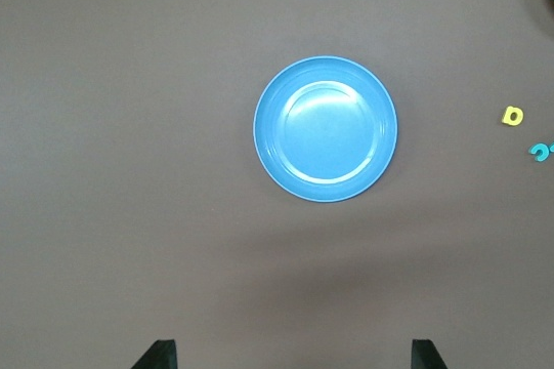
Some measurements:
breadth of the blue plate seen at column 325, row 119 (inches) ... 8
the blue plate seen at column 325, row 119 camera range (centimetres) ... 56
